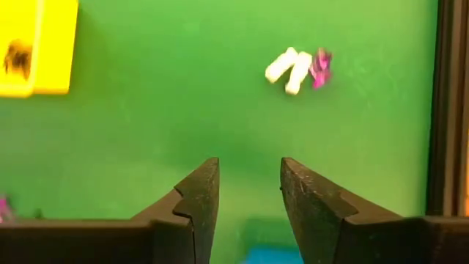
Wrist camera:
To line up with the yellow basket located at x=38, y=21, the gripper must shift left.
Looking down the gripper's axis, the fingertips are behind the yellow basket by 9.7cm.
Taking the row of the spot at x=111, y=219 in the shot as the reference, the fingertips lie above it.
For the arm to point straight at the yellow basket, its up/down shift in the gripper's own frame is 7.0cm up.
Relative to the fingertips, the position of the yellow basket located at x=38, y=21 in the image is higher.
